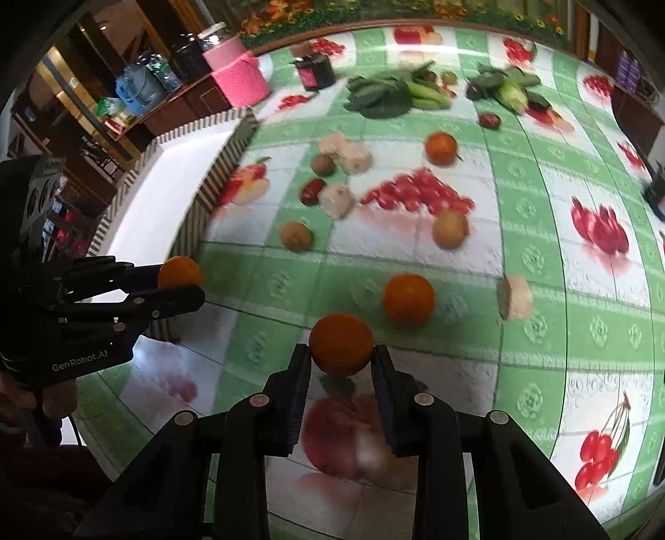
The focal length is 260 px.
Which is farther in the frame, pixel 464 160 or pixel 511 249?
pixel 464 160

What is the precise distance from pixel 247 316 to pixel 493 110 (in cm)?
37.0

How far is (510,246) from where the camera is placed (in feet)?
0.530

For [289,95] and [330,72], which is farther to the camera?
[289,95]

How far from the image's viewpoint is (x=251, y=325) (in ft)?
0.616

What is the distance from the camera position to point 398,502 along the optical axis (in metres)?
0.115

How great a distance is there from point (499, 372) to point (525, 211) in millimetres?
135

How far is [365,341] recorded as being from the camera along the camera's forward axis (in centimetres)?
11.1

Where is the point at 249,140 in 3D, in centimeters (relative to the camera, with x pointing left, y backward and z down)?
(12.6, -30.0, -20.3)

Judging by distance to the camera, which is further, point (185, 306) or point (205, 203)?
point (205, 203)

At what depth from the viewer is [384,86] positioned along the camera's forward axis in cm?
24.1

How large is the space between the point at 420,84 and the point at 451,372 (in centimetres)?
32.2

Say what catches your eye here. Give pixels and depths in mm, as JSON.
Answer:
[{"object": "pale block", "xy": [516, 297], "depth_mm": 126}, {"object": "desk", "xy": [540, 316], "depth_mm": 138}]

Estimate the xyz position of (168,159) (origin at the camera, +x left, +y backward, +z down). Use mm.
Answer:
(294, -329, -218)

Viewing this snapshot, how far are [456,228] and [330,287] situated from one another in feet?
0.319

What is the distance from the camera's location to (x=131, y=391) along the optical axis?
0.634 ft

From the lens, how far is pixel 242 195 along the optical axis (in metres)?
0.251

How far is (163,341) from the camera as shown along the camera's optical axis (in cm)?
20.0
